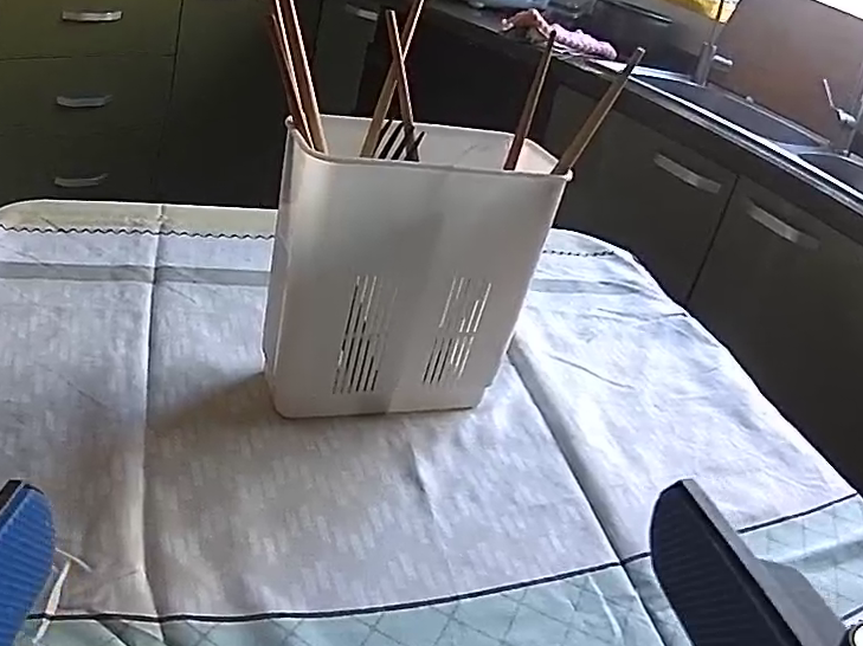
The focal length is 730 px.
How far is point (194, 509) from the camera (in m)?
0.332
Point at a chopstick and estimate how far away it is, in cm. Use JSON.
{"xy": [392, 82], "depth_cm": 37.3}
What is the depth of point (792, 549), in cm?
36.3
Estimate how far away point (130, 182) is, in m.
1.900
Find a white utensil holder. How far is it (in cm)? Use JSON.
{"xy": [399, 264], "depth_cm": 36.2}
